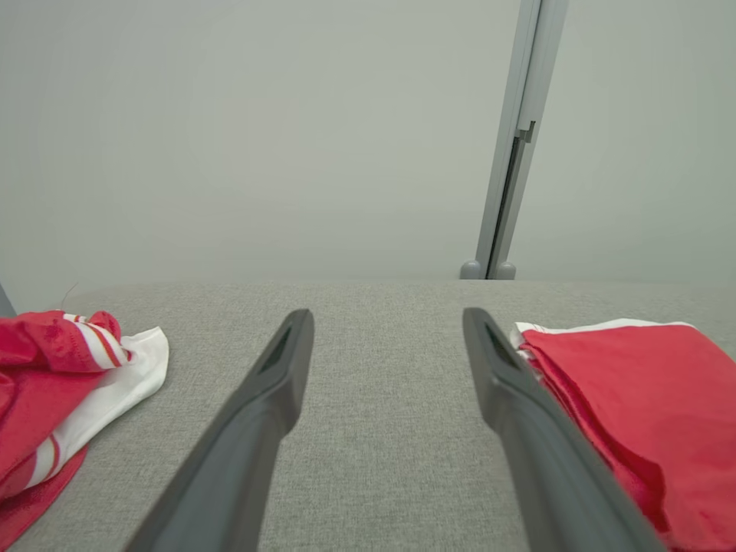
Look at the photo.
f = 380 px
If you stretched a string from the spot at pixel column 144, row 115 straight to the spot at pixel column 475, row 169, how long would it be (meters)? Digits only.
0.55

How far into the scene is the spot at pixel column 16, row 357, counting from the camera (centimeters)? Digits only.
21

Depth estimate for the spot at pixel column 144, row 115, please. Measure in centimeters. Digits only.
63

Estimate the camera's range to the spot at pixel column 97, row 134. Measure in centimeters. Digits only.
65

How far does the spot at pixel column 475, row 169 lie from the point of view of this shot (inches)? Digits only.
26

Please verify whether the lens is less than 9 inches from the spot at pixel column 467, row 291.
No.

